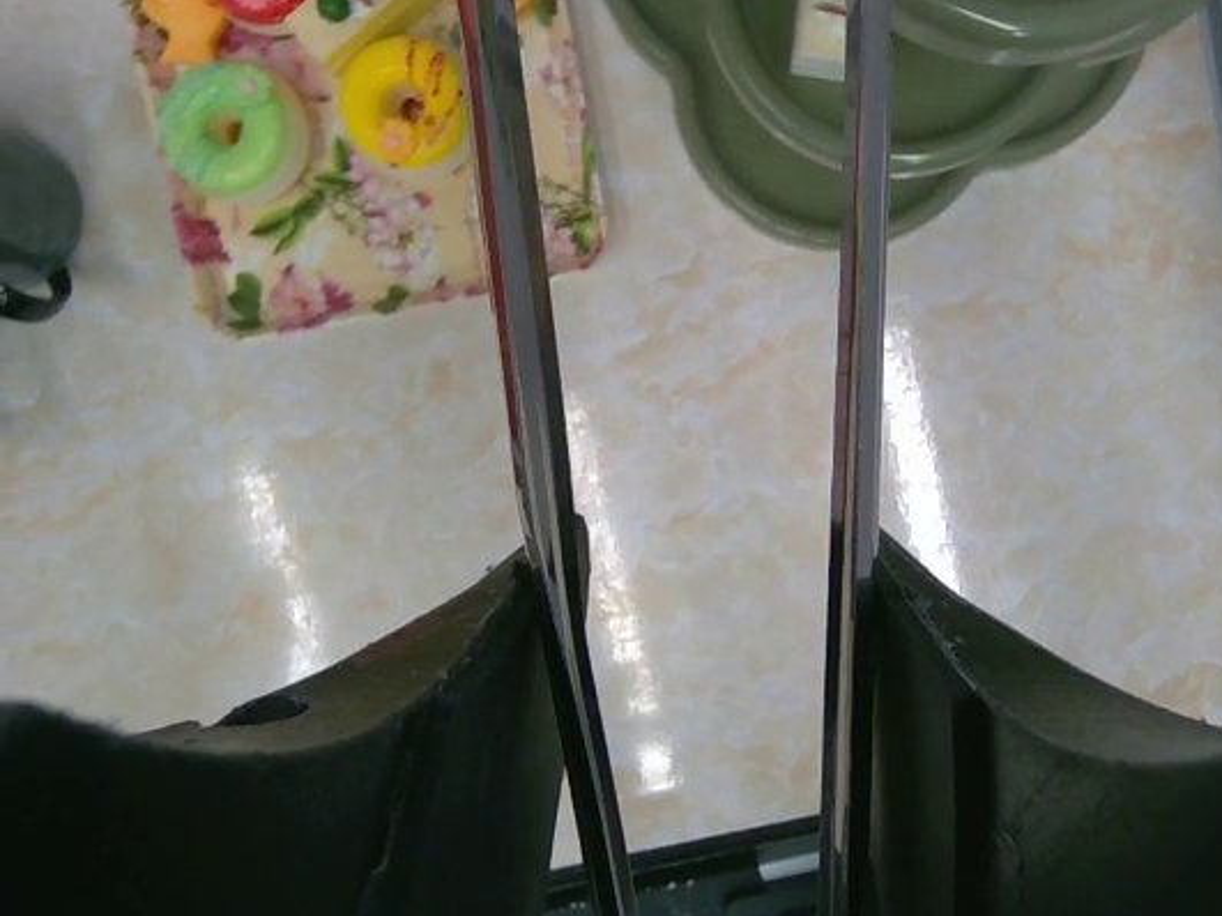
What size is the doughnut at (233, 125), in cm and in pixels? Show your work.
Physical size: about 6.8 cm
Edges: (159, 133), (309, 133)
Size in pixels = 309 - 159 = 150 px
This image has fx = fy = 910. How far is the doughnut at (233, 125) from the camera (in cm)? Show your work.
Distance from the camera = focal length * physical size / size in pixels = 910 * 6.8 / 150 = 41.3 cm
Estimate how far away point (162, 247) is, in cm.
46.6
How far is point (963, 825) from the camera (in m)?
0.072
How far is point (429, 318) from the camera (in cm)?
47.2
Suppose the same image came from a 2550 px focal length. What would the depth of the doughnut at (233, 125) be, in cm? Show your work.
Distance from the camera = focal length * physical size / size in pixels = 2550 * 6.8 / 150 = 115.6 cm
